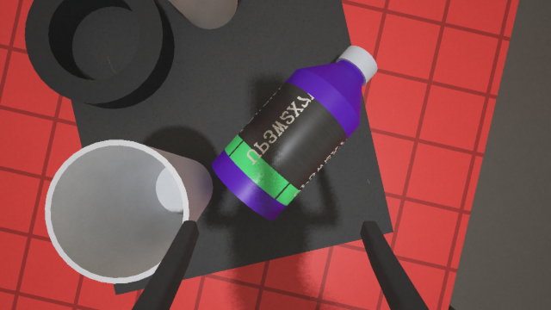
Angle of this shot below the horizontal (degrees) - 90 deg
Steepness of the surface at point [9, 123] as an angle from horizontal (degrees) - 0 deg
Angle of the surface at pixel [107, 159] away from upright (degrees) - 7 deg
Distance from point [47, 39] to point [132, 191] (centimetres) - 14.8 centimetres
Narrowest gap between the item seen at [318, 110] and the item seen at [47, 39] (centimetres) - 9.0 centimetres
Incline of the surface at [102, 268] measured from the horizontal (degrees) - 83 deg
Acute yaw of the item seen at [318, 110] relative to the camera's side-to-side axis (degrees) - 48 deg
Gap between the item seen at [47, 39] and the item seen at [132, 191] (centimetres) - 5.9 centimetres
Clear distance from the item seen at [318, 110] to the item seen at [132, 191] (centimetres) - 1.2 centimetres
